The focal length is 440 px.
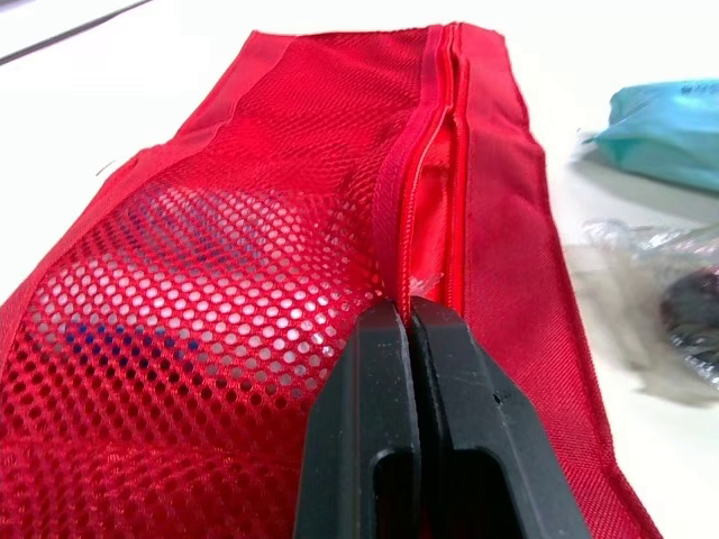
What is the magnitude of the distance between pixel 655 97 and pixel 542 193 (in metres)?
0.072

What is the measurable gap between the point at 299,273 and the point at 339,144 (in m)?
0.070

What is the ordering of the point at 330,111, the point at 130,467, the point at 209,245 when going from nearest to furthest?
the point at 130,467
the point at 209,245
the point at 330,111

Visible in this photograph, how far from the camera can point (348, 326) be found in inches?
4.10

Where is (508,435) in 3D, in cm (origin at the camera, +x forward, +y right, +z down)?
(5.8, 1.9, 2.1)

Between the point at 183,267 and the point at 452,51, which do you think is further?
the point at 452,51

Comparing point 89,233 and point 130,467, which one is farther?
point 89,233

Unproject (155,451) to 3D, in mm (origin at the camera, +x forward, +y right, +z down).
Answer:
(90, -43, 37)

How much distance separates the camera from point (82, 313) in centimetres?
11.3

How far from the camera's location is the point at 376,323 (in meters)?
0.076

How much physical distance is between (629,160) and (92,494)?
0.711 ft

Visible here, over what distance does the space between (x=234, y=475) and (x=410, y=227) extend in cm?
6.8

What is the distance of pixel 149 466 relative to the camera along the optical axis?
0.088 metres

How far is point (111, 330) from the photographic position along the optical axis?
0.108 metres

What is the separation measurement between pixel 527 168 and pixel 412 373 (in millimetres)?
136

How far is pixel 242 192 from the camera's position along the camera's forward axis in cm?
13.5

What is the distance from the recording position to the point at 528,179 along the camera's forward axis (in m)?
0.174

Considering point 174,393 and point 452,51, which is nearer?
point 174,393

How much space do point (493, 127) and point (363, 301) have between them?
119 millimetres

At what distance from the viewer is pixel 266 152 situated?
16.2 cm

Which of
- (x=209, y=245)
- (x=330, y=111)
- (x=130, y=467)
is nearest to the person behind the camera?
(x=130, y=467)

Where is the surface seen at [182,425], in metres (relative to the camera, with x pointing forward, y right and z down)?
(0.092, -0.038, 0.032)

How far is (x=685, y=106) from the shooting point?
0.177 meters
